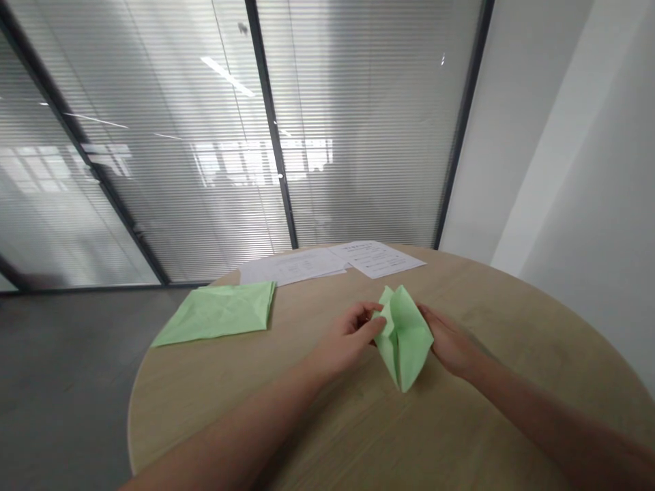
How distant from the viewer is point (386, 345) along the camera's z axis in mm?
281

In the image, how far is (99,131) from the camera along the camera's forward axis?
20.980 feet

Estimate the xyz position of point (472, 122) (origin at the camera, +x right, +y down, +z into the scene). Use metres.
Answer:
(0.840, -0.944, 1.213)

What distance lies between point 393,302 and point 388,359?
10.0 centimetres

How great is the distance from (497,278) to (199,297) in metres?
0.76

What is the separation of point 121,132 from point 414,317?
967.0 cm

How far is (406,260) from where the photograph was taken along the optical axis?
70.6 centimetres

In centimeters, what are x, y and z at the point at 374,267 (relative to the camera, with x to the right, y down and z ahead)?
(14.3, 8.9, 65.9)

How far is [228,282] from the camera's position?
63.5cm

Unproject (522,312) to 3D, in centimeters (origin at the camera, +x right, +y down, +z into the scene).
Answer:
(40.0, 18.4, 42.4)

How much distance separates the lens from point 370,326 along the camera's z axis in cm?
28.1

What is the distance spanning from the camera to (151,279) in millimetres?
1985

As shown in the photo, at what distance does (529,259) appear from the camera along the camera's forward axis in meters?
1.06

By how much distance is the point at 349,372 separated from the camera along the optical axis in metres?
0.33

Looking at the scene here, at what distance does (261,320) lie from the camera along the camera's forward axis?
17.76 inches
